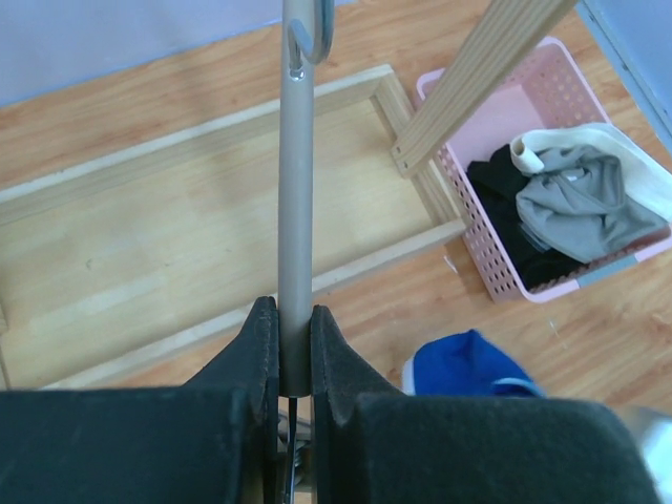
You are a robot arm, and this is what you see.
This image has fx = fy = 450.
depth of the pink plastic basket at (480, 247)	0.551 m
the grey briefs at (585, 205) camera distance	0.531 m
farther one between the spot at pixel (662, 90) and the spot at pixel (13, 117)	the spot at pixel (662, 90)
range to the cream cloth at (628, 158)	0.548 m
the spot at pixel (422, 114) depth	0.494 m
